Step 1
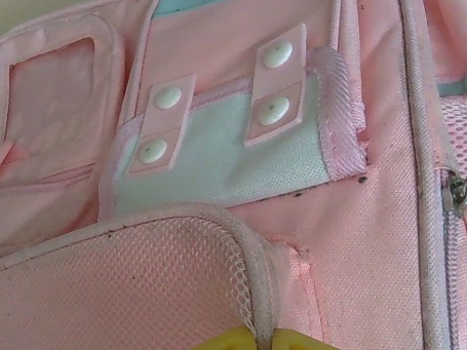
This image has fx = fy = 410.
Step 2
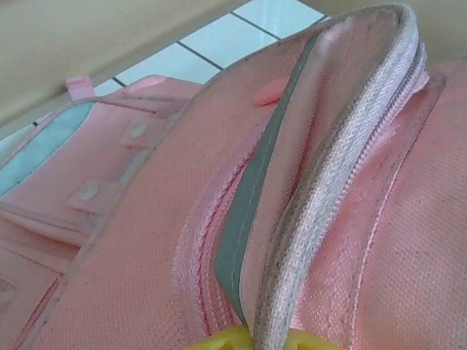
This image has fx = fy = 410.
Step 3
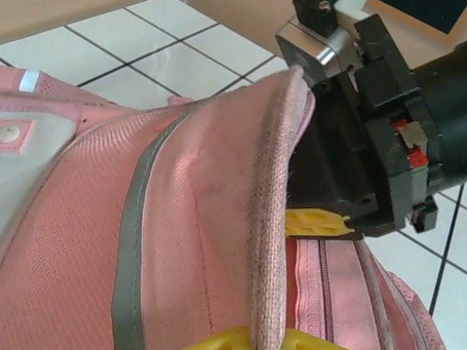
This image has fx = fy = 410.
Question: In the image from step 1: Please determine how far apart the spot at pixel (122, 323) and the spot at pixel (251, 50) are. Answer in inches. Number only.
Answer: 5.3

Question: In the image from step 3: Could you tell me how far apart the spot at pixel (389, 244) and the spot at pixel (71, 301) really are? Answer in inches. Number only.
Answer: 11.8

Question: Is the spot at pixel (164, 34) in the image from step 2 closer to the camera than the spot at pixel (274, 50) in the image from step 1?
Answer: no

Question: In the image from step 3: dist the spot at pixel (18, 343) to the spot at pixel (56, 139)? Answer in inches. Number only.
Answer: 5.5

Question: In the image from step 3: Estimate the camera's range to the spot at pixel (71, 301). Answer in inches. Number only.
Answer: 6.8

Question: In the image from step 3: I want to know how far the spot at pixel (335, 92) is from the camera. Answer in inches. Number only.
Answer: 7.4

